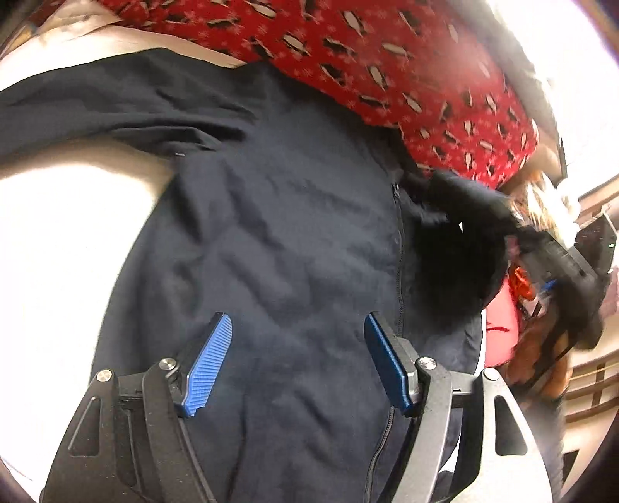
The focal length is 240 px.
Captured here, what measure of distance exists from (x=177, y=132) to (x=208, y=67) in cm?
11.1

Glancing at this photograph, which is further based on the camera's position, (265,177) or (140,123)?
(265,177)

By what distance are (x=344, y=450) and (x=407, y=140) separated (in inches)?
20.04

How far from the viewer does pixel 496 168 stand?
15.71 inches

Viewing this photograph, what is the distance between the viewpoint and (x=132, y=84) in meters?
0.125

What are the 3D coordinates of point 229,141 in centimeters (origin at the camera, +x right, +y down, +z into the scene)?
(-5.7, -9.2, 17.2)

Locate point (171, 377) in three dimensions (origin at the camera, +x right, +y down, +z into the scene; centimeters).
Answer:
(-4.3, 4.1, 6.3)

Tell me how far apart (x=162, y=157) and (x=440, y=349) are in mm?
343

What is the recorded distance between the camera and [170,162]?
0.150 metres

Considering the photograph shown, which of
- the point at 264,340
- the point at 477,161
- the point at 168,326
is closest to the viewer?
the point at 168,326

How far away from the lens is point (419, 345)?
22.6cm

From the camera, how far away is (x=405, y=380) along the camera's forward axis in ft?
0.223

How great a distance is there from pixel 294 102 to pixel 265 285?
208mm

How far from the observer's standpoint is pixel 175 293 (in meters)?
0.121

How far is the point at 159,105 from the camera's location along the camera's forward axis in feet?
0.455

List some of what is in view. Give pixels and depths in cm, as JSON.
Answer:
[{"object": "large dark navy zip-up garment", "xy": [279, 217], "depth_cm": 17.7}]

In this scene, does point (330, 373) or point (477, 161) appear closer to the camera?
point (330, 373)

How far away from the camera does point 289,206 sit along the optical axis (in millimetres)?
187
